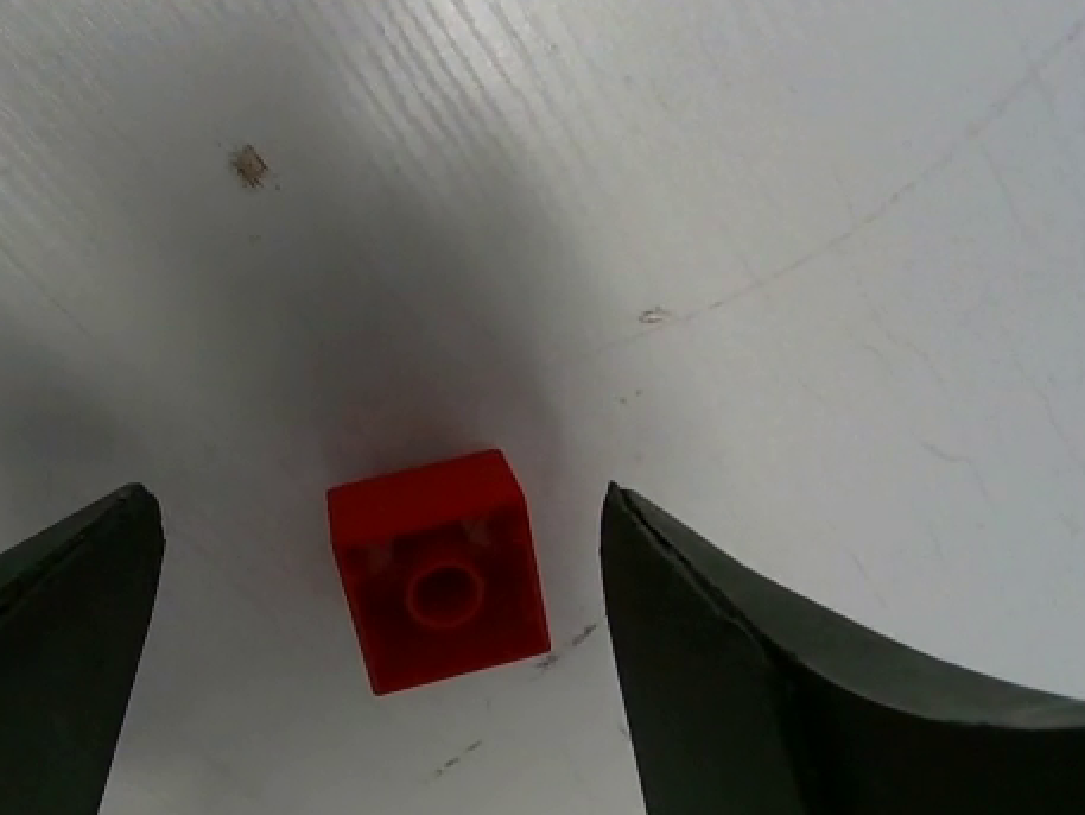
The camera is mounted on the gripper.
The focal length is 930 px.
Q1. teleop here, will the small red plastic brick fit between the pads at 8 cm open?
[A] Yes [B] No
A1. [A]

